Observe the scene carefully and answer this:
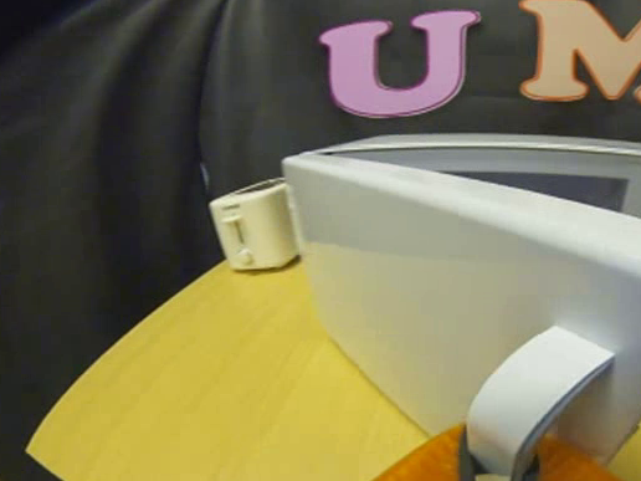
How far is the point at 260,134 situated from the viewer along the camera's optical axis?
0.831 metres

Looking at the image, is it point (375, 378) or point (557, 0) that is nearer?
point (375, 378)

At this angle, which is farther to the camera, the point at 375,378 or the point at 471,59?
the point at 471,59

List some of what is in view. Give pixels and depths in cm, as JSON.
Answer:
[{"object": "yellow table", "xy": [225, 423], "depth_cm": 32.2}, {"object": "door handle", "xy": [529, 397], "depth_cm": 8.8}, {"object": "toaster", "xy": [254, 225], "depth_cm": 64.7}]

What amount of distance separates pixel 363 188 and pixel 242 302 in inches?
16.20

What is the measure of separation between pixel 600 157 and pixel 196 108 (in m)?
0.838

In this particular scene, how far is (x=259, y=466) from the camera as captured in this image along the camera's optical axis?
10.31 inches

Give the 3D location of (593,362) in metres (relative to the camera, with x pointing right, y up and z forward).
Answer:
(0.071, -0.037, 0.083)

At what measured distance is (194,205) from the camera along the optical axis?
924mm

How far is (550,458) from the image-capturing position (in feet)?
0.294

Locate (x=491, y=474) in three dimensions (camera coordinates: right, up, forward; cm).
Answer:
(4.8, -8.6, 9.8)

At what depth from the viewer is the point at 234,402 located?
1.145 feet

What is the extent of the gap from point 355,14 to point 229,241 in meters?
0.512

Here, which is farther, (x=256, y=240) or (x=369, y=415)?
(x=256, y=240)

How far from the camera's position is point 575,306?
0.302 ft

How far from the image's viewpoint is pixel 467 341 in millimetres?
150

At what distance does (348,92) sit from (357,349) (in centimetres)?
59.2

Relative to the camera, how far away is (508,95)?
1.980 ft
